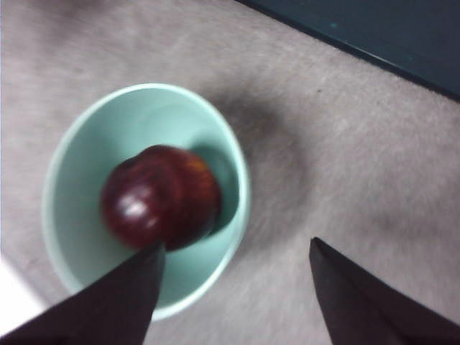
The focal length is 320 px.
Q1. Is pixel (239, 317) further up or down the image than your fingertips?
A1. Pixel (239, 317) is further down in the image.

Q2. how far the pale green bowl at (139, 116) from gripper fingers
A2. Looks like 4.3 in.

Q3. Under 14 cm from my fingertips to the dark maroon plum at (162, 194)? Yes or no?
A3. Yes

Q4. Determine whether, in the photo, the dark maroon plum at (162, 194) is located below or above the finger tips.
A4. In the photo, the dark maroon plum at (162, 194) is above the finger tips.

